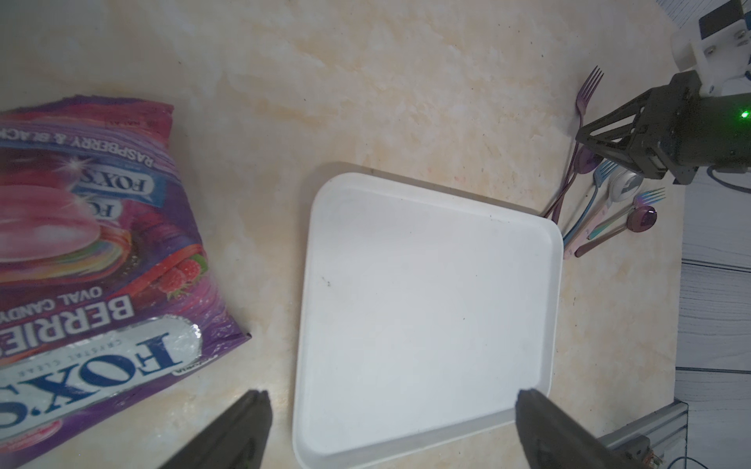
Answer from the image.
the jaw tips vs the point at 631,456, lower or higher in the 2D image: Higher.
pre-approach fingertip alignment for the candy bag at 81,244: 147 mm to the left, 32 mm up.
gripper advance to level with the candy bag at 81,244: 53 mm.
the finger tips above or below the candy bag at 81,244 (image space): Below.
